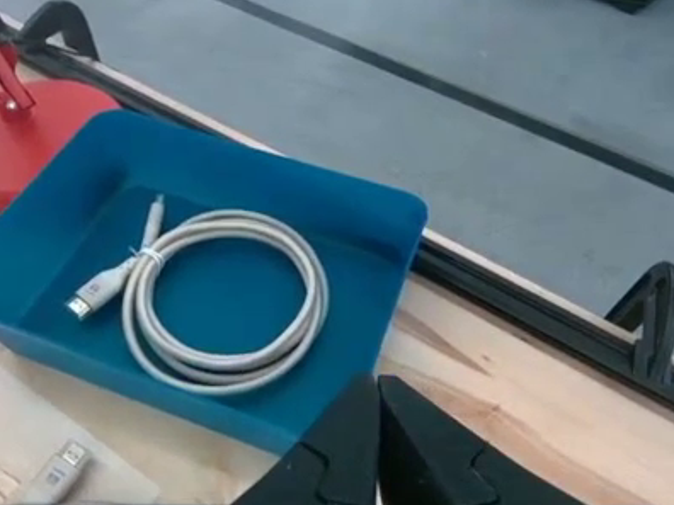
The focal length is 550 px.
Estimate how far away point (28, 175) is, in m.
0.421
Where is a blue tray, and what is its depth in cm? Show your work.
Location: (63, 233)
Endpoints: (15, 203), (382, 338)
Apparent size = sqrt((382 - 15)**2 + (338 - 203)**2) = 391 px
Actual size ~ 26.1 cm
Distance from the camera = focal length * actual size / apparent size = 550 * 26.1 / 391 = 36.7 cm
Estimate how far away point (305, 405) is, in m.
0.357
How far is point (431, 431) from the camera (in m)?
0.077
